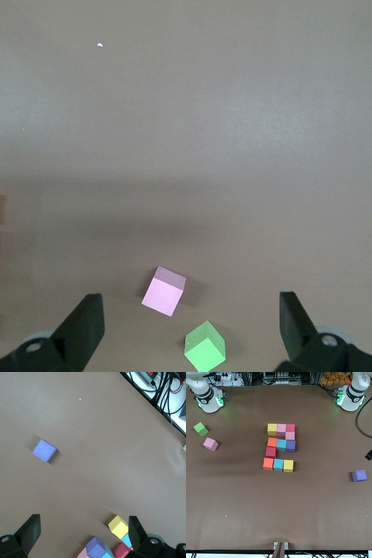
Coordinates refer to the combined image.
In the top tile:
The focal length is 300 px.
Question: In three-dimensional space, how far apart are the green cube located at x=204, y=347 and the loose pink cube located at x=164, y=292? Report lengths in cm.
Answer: 14.0 centimetres

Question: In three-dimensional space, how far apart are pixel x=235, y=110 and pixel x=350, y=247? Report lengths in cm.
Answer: 36.3 centimetres

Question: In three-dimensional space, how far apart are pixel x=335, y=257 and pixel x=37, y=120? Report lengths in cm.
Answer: 66.0 centimetres

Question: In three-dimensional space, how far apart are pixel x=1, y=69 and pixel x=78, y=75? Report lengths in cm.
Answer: 15.2 centimetres

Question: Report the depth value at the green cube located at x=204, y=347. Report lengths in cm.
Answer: 58.5 centimetres

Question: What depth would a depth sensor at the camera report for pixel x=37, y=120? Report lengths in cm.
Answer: 61.5 centimetres

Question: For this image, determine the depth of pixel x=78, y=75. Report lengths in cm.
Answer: 59.4 centimetres

